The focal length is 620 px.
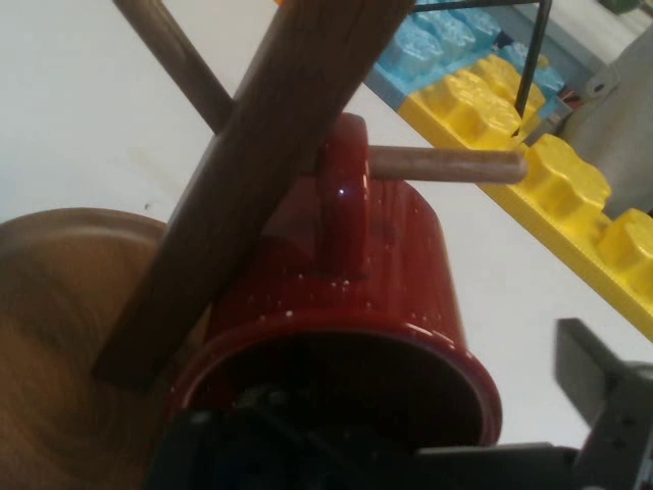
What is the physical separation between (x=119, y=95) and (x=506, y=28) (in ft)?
3.237

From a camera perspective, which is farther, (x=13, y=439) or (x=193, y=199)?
(x=13, y=439)

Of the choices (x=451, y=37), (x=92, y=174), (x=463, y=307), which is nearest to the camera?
(x=92, y=174)

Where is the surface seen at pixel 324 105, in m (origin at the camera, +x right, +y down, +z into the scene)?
(-0.001, -0.034, 0.152)

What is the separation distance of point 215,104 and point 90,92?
227mm

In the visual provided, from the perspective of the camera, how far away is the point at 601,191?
2.696ft

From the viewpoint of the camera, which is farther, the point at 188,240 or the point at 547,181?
the point at 547,181

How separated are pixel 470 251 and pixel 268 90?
331 mm

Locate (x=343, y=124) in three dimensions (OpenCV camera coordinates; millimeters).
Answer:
(4, -33, 171)

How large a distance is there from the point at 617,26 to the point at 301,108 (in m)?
1.631

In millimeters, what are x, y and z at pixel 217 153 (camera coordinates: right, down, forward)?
(-30, -24, 166)

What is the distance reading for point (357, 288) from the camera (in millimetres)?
169

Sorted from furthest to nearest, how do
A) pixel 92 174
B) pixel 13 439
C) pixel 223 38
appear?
pixel 223 38 > pixel 92 174 > pixel 13 439

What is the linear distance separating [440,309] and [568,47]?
113.2 cm

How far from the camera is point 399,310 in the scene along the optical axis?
165 millimetres

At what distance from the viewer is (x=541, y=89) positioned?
1045 mm

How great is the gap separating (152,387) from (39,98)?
7.27 inches

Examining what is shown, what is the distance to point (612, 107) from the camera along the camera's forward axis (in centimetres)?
93.9

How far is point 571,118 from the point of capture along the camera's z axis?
1.007 meters

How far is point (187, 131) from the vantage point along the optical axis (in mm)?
379

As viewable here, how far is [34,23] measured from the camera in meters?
0.370

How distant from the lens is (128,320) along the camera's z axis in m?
0.210

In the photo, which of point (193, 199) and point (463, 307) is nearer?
point (193, 199)
